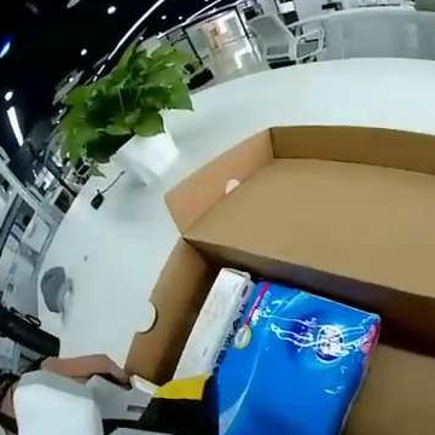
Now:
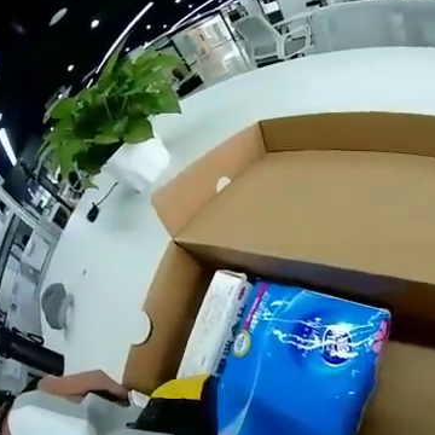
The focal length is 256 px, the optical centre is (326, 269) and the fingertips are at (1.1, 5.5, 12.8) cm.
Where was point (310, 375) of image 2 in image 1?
[303, 370]
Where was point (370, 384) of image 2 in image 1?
[357, 381]
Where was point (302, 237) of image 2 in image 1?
[305, 244]
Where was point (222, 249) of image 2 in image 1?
[229, 249]
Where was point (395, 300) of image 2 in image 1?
[385, 306]
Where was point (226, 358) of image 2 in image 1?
[226, 350]
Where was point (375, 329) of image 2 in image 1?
[365, 331]
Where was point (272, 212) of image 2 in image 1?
[278, 218]
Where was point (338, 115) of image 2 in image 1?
[347, 128]
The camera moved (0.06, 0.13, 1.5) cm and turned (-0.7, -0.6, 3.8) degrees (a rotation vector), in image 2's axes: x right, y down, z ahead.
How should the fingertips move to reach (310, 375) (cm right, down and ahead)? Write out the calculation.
Same point in image 1: (303, 370)
Lens distortion: small
Without the rotation = (303, 370) rotated by (0.7, 0.6, -3.8) degrees = (312, 368)
Parallax in y = 368 − 375 = -7 px, too small to triangulate
Depth ≈ 13.5 cm
Right of the camera ≈ -0.9 cm
Down from the camera ≈ 6.0 cm
Offset = (right, down, depth) − fingertips = (-0.9, 6.0, 13.5) − (1.1, 5.5, 12.8) = (-2.0, 0.5, 0.7) cm
If I closed now, would that point be between the fingertips? maybe
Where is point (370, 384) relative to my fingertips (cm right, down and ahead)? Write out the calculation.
Same point in image 1: (357, 381)
Lens distortion: too large to triangulate
Depth ≈ 13.7 cm
Right of the camera ≈ 2.6 cm
Down from the camera ≈ 6.7 cm
Offset = (right, down, depth) − fingertips = (2.6, 6.7, 13.7) − (1.1, 5.5, 12.8) = (1.5, 1.2, 0.9) cm
If I closed now, would that point be between the fingertips? maybe
